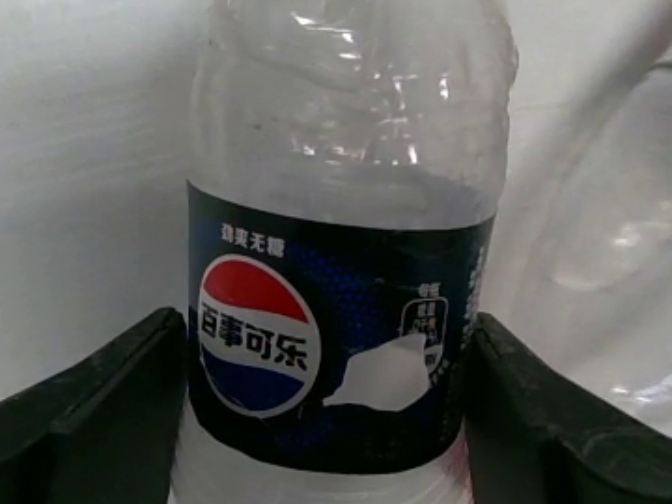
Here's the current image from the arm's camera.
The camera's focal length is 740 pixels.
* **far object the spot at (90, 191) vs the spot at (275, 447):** The spot at (90, 191)
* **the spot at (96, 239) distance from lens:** 17.4cm
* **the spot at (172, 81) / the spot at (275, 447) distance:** 8.8cm
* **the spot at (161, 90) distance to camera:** 16.5cm
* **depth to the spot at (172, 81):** 16.5cm
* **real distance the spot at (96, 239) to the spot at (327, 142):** 8.9cm
